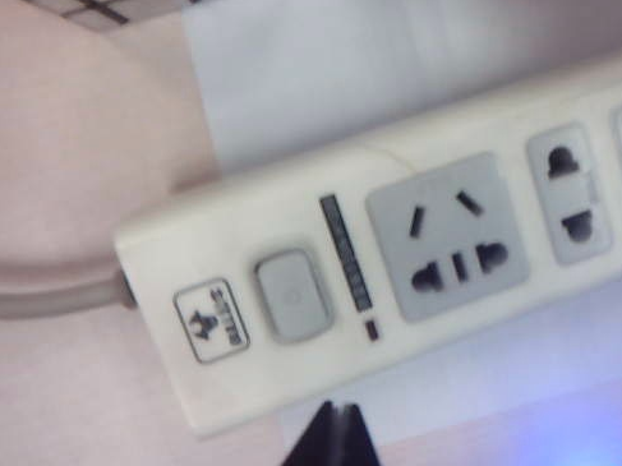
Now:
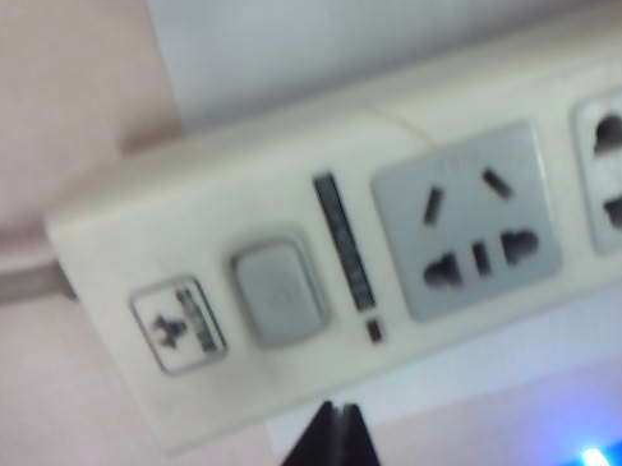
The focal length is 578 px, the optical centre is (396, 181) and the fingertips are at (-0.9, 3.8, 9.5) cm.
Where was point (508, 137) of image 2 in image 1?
[476, 165]
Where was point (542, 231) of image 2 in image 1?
[510, 244]
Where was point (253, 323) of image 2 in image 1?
[271, 320]
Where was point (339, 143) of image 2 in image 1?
[339, 171]
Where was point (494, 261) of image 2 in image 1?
[471, 269]
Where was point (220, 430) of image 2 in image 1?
[243, 420]
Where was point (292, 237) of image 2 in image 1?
[303, 247]
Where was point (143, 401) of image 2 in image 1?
[180, 387]
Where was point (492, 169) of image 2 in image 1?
[464, 191]
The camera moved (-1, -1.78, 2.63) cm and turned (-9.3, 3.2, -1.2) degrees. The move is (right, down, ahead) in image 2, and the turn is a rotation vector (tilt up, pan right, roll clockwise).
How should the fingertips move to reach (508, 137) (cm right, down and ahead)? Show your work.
In image 1: (476, 165)
Lens distortion: small
Corrected for the turn = (476, 165) rotated by (9.3, -3.2, 1.2) degrees = (446, 72)
Disparity in y = 72 - 137 = -65 px
Pixels from centre = 72 - 181 = -109 px
Depth = (focal length * move down - pixels from centre * move ahead) / disparity = (578 * (-1.78) - (-109) * 2.63) / (-65) = (-1028.84 - (-286.67)) / (-65) = -742.17 / (-65) = 11.4 cm
Right of the camera = (x - centre x) * depth / focal length = (508 - 396) * 11.4 / 578 = 2.2 cm
Down from the camera = (y - centre y) * depth / focal length = (137 - 181) * 11.4 / 578 = -0.9 cm
From the fingertips = (right, down, depth) - fingertips = (2.2, -0.9, 11.4) - (-0.9, 3.8, 9.5) = (3.1, -4.7, 1.9) cm
If I closed now, would that point be between the fingertips? no
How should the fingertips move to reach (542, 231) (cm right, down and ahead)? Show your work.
In image 1: (510, 244)
Lens distortion: small
Corrected for the turn = (510, 244) rotated by (9.3, -3.2, 1.2) degrees = (476, 152)
Disparity in y = 152 - 231 = -79 px
Pixels from centre = 152 - 181 = -29 px
Depth = (focal length * move down - pixels from centre * move ahead) / disparity = (578 * (-1.78) - (-29) * 2.63) / (-79) = (-1028.84 - (-76.27)) / (-79) = -952.57 / (-79) = 12.1 cm
Right of the camera = (x - centre x) * depth / focal length = (542 - 396) * 12.1 / 578 = 3.1 cm
Down from the camera = (y - centre y) * depth / focal length = (231 - 181) * 12.1 / 578 = 1.0 cm
From the fingertips = (right, down, depth) - fingertips = (3.1, 1.0, 12.1) - (-0.9, 3.8, 9.5) = (4.0, -2.8, 2.6) cm
If I closed now, would that point be between the fingertips? no
